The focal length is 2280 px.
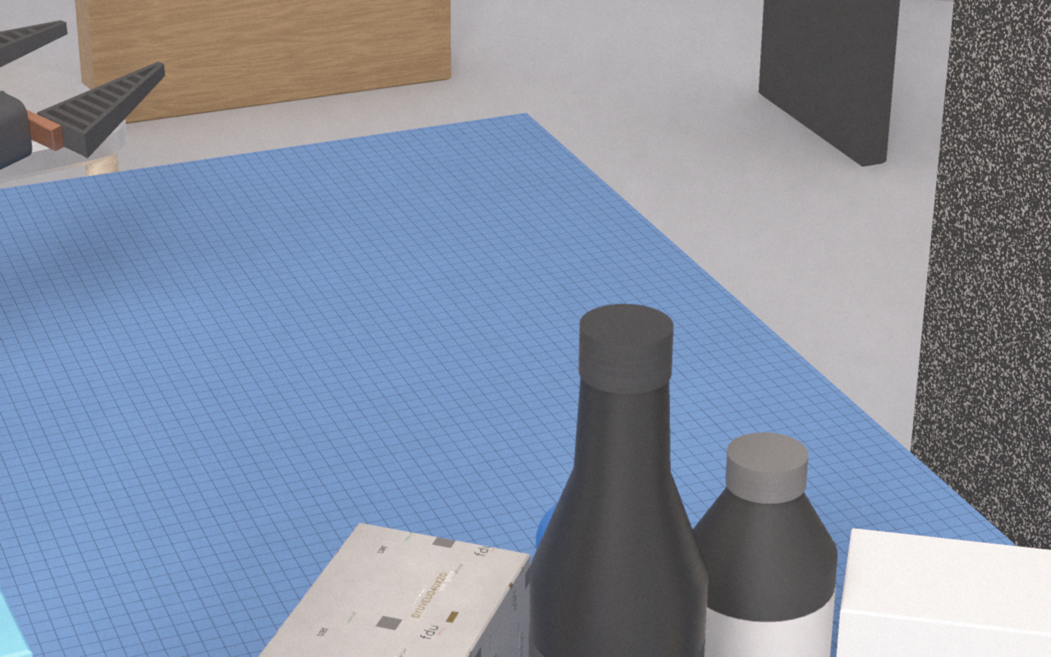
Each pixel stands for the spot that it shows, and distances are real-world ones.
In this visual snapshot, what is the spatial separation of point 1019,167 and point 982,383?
0.178 m

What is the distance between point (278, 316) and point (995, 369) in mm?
635

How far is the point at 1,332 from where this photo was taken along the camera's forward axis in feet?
4.023

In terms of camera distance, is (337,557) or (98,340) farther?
(98,340)

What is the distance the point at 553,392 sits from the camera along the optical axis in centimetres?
117.1

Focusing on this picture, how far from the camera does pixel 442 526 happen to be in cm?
105.3

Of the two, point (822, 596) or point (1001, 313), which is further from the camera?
point (1001, 313)

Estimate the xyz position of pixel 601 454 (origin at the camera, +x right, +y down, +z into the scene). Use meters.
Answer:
(0.024, 0.040, 0.731)

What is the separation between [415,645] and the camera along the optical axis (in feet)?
2.781

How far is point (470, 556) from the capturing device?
0.903 m

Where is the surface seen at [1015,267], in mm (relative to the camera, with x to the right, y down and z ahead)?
(347, -43, 1616)

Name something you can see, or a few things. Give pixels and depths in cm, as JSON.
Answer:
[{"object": "bottle", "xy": [767, 556], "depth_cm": 83.4}]

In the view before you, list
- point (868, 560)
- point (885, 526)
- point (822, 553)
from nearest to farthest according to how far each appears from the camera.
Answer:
point (822, 553)
point (868, 560)
point (885, 526)

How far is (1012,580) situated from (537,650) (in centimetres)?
22.4

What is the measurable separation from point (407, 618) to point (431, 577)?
30 mm

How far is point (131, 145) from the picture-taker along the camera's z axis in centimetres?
310.1

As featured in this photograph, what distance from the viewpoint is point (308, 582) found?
1010mm

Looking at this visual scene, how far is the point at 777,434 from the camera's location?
0.852 meters
